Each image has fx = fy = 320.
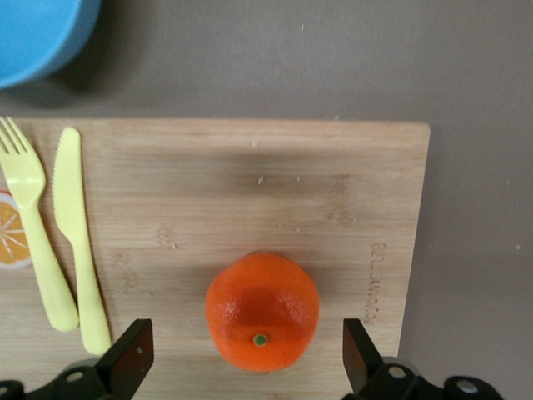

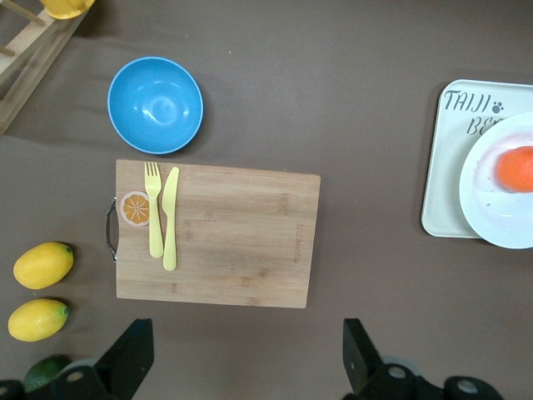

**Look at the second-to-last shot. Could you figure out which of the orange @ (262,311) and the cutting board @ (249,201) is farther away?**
the cutting board

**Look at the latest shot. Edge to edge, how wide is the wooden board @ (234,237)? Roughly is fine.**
13 in

